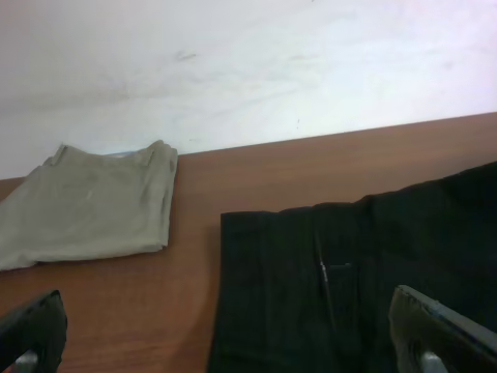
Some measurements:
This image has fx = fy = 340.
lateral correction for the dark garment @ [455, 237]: right 234 mm
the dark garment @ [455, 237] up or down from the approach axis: down
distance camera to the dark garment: 346 mm
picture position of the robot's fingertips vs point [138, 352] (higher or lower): higher
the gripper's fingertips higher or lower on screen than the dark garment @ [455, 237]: lower
